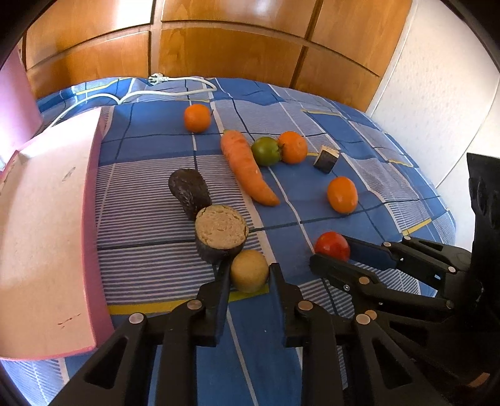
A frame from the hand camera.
Please give distance of the blue plaid sheet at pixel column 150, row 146 from the orange at pixel column 293, row 147.
[a] 16 cm [b] 37 cm [c] 25 cm [d] 11 cm
[a]
The yellow round fruit or the green tomato, which one's closer?
[a] the green tomato [b] the yellow round fruit
[b]
gripper aperture needed for the yellow round fruit in centimeters?
2 cm
How far is the carrot at pixel column 246, row 168 away from the small cut dark-skinned chunk at pixel column 327, row 160?
[a] 5 cm [b] 7 cm [c] 10 cm [d] 3 cm
[c]
